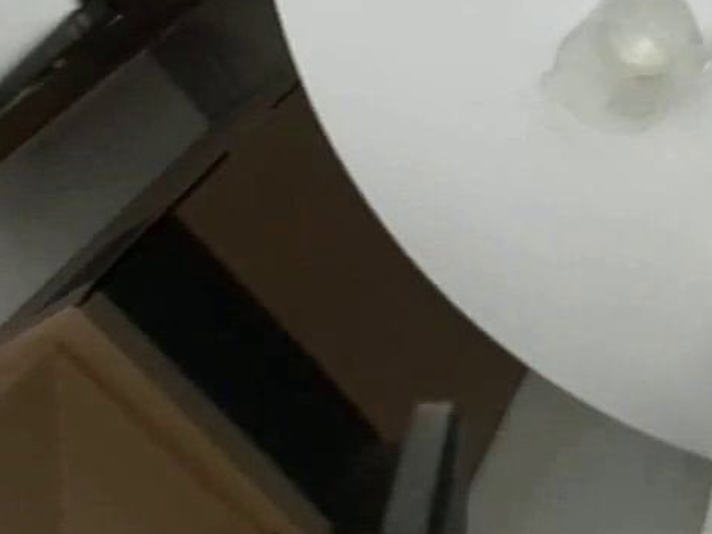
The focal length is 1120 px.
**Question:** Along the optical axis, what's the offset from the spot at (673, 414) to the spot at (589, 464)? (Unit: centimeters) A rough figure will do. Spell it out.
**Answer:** thirty-five centimetres

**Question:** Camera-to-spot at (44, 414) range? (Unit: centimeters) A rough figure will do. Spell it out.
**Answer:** one hundred thirty-four centimetres

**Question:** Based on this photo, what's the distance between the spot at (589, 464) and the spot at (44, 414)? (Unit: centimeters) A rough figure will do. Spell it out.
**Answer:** sixty-three centimetres

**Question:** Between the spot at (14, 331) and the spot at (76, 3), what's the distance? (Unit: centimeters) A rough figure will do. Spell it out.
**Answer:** forty-six centimetres

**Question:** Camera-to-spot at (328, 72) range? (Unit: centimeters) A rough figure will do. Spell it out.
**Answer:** ninety-four centimetres

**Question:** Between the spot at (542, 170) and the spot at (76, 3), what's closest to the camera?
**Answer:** the spot at (542, 170)

